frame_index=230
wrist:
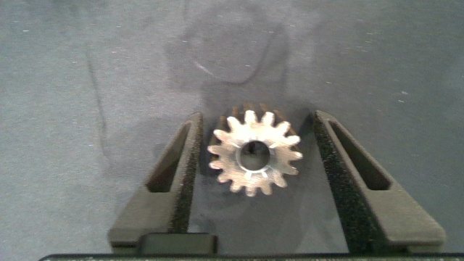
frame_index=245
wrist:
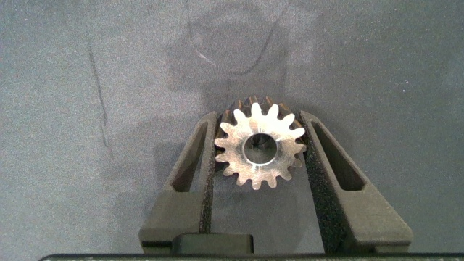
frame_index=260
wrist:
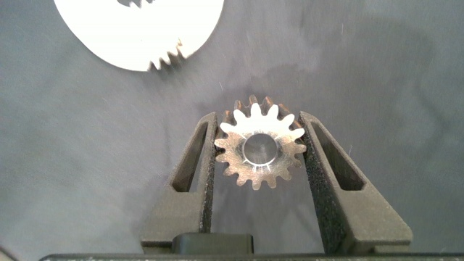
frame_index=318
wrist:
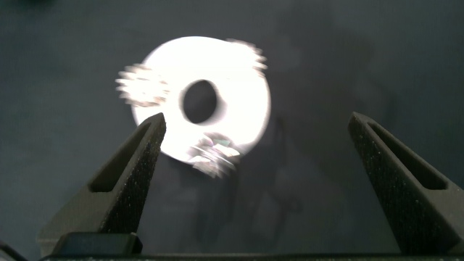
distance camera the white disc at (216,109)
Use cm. Around 26.5 centimetres.
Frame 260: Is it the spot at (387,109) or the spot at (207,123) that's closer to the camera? It looks like the spot at (207,123) is nearer.
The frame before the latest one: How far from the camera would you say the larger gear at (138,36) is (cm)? Depth: 19.1 centimetres.
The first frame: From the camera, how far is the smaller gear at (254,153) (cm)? About 11.2 centimetres.
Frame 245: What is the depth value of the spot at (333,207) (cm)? 7.5 centimetres, roughly.
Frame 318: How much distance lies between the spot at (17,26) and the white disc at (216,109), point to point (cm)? I get 22.8 centimetres.
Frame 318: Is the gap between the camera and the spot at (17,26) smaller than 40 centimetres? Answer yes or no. yes
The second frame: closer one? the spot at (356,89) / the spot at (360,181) Going with the spot at (360,181).
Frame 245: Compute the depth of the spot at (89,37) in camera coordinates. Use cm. It's roughly 11.5 centimetres from the lens.
